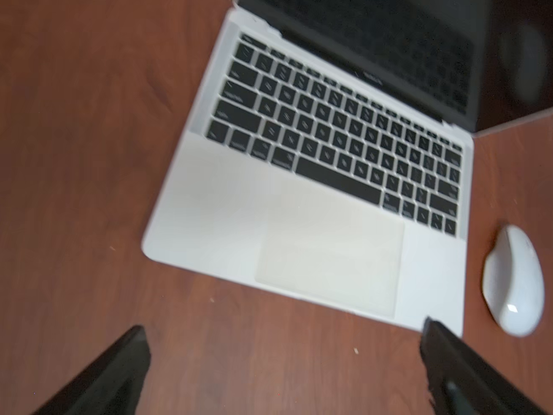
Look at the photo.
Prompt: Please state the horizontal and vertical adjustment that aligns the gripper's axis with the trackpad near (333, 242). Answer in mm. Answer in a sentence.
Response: It's 40mm right and 81mm down in the gripper's frame.

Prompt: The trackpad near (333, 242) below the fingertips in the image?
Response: No.

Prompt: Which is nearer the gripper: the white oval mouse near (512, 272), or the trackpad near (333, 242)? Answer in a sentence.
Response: Go with the trackpad.

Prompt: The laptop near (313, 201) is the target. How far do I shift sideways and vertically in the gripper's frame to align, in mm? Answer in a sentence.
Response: The alignment correction needed for the laptop near (313, 201) in the tool frame is 22mm right and 50mm down.

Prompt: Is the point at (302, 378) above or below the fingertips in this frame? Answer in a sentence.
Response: The point at (302, 378) appears below the fingertips in the frame.

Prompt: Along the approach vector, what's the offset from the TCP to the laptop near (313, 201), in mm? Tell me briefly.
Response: Looks like 154mm.

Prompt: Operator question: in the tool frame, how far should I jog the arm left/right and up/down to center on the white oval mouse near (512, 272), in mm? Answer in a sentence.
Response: Move 245mm right and 143mm down.

